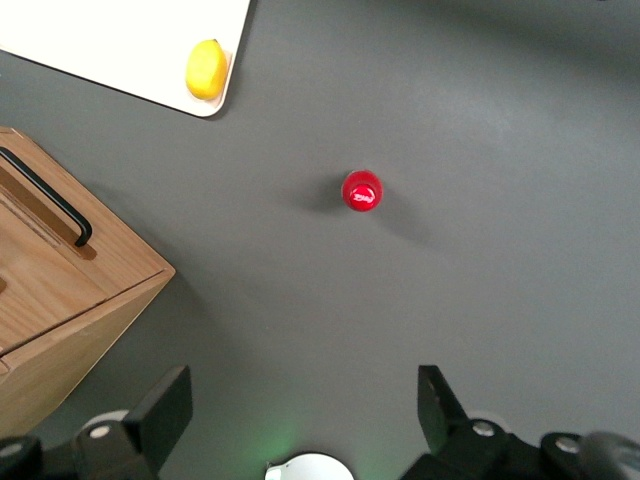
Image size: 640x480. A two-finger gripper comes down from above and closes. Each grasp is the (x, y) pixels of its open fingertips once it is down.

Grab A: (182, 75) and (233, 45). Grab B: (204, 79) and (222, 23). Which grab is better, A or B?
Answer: A

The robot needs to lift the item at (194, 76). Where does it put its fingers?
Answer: [[183, 68], [236, 82]]

